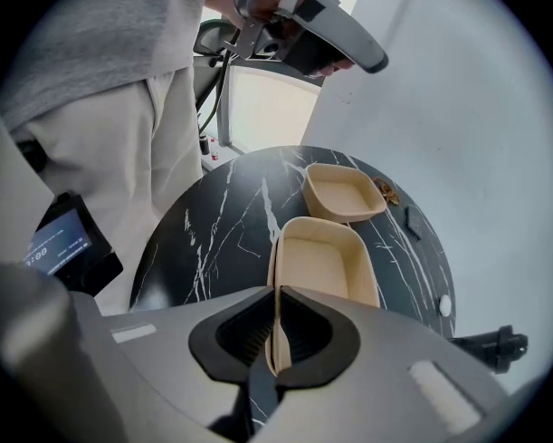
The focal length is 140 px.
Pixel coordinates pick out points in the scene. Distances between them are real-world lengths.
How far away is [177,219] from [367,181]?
15.06 inches

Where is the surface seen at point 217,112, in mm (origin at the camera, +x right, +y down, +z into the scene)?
(-540, -991, 992)

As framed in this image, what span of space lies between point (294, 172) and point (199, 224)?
0.714 ft

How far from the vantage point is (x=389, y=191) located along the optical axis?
329 mm

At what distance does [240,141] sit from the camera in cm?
121.3

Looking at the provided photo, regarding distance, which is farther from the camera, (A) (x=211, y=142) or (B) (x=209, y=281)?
(A) (x=211, y=142)

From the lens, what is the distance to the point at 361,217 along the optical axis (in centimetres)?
23.4

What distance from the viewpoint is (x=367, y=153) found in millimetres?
394

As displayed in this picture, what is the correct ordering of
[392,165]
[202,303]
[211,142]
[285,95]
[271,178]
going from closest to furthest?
[202,303] < [271,178] < [392,165] < [285,95] < [211,142]

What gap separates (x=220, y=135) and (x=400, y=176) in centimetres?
144.1

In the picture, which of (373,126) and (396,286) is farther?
(373,126)

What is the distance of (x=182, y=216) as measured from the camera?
0.621 feet

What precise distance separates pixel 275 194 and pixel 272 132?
0.95 meters

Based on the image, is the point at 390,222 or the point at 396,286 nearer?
the point at 396,286

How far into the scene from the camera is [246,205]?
0.22 metres

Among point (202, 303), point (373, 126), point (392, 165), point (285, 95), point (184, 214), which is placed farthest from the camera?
point (285, 95)

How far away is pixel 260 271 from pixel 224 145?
4.806ft

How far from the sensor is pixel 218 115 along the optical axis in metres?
1.01

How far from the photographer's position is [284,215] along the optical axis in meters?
0.23

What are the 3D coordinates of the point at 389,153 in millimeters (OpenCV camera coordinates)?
(381, -228, 351)

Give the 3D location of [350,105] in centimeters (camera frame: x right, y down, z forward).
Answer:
(22.8, -35.8, 31.2)

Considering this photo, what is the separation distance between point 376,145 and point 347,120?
0.13 meters

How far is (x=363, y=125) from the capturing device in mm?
339
